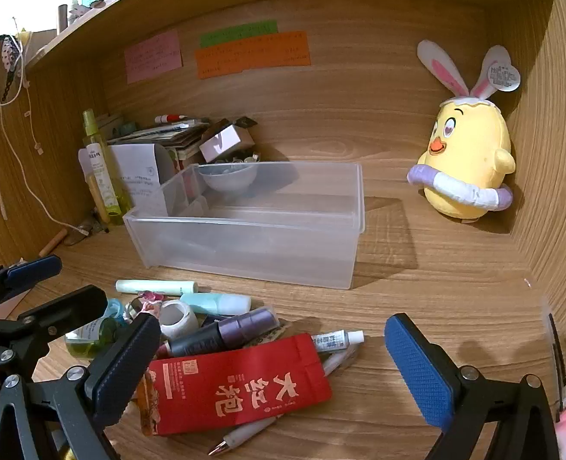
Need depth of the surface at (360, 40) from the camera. roughly 33.9 centimeters
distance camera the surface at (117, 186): roughly 39.9 centimeters
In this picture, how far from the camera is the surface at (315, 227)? roughly 22.0 centimeters
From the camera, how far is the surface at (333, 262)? roughly 23.9 centimeters
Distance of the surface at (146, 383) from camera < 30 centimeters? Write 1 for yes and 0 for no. 1
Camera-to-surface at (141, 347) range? roughly 8.4 centimeters
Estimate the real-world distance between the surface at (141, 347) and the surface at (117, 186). roughly 41.3 centimeters
